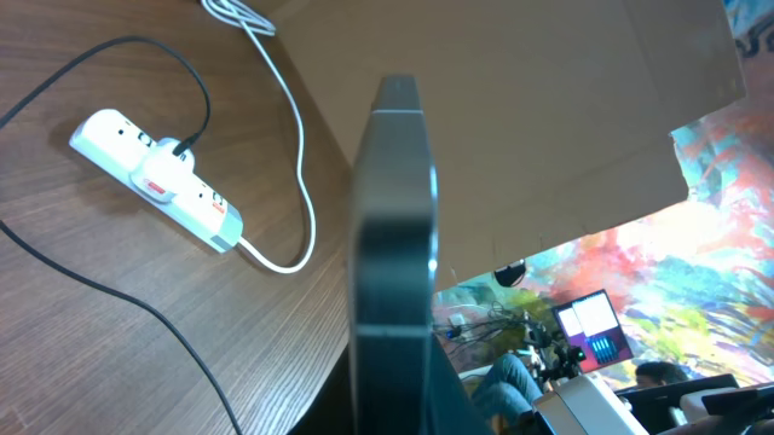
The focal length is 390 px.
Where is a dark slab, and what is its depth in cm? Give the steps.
Pixel: (393, 242)
Edges: (353, 254), (437, 257)
Size in the image = sqrt((437 - 353)^2 + (257 - 254)^2) = 84 px
Physical size: about 1.1 cm
Distance = focal length * physical size / size in the image = 390 * 1.1 / 84 = 5.1 cm
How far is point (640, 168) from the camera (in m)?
0.849
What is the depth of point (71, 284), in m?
0.346
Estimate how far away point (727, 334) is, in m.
2.487
